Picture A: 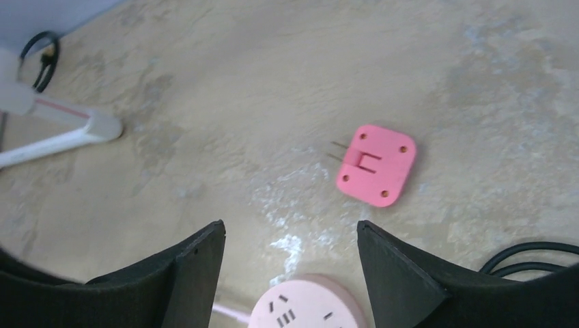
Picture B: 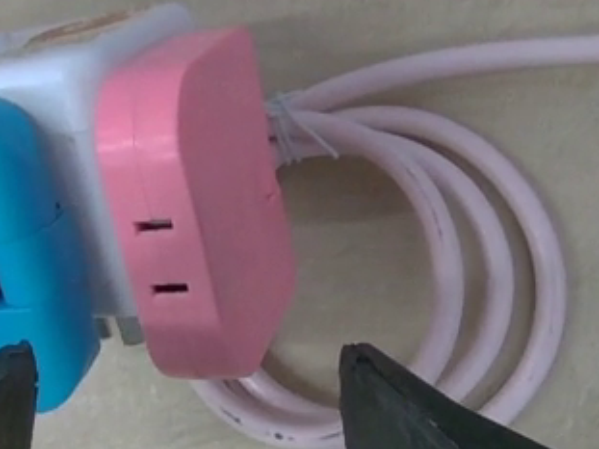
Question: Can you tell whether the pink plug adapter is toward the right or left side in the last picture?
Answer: left

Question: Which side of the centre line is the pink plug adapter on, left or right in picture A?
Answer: right

